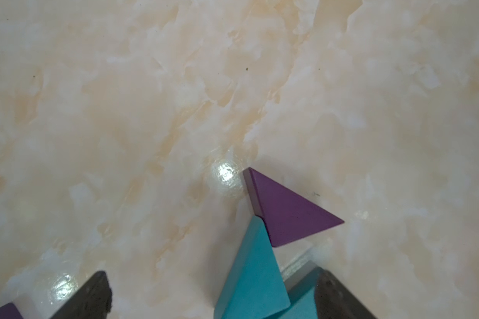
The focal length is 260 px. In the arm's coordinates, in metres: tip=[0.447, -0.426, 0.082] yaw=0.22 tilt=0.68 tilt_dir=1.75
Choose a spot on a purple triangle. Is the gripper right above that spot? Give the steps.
Purple triangle: pixel (296, 219)
Where the gripper would land: (210, 251)
Error right in the image ≈ 0.044 m
Error up in the image ≈ 0.020 m
Image right, in the arm's axes = (cos(yaw), sin(yaw)) = (cos(0.22), sin(0.22)) = (0.976, 0.218)
Image up, in the arm's axes = (-sin(yaw), cos(yaw)) = (-0.218, 0.976)
Move = error right × image right + error up × image up = 0.044 × (0.976, 0.218) + 0.020 × (-0.218, 0.976) = (0.039, 0.029) m
Target = tip + move = (0.447, -0.426) + (0.039, 0.029) = (0.486, -0.397) m
Distance to move = √(0.039² + 0.029²) = 0.049 m
Lined up (within 0.02 m)? 0.049 ≥ 0.02, so no
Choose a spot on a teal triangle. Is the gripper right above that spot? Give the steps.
Teal triangle: pixel (252, 297)
Where the gripper would land: (210, 251)
Error right in the image ≈ 0.020 m
Error up in the image ≈ -0.016 m
Image right, in the arm's axes = (cos(yaw), sin(yaw)) = (cos(0.22), sin(0.22)) = (0.976, 0.218)
Image up, in the arm's axes = (-sin(yaw), cos(yaw)) = (-0.218, 0.976)
Move = error right × image right + error up × image up = 0.020 × (0.976, 0.218) + (-0.016) × (-0.218, 0.976) = (0.023, -0.011) m
Target = tip + move = (0.447, -0.426) + (0.023, -0.011) = (0.470, -0.437) m
Distance to move = √(0.023² + (-0.011)²) = 0.025 m
Lined up (within 0.02 m)? 0.025 ≥ 0.02, so no
